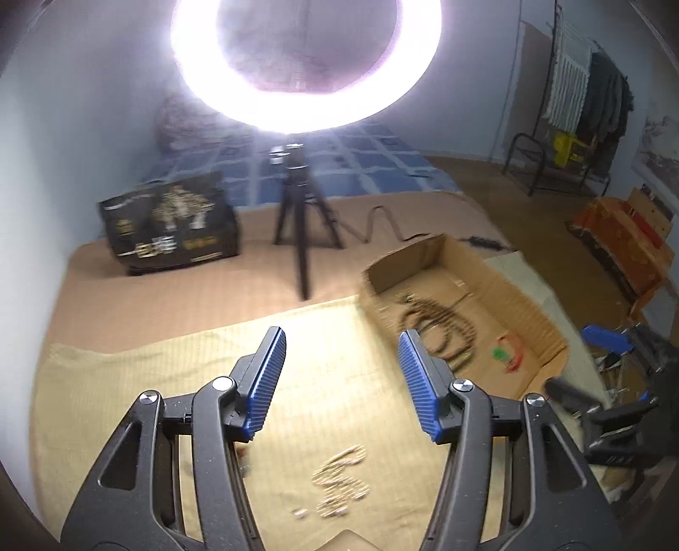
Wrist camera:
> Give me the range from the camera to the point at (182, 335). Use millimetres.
299mm
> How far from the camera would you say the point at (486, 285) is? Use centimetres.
33.5cm
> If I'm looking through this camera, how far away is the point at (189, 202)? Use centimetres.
33.0cm
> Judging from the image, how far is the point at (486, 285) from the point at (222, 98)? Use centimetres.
40.8cm
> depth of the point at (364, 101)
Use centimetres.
22.3cm
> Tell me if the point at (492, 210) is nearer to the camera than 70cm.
no
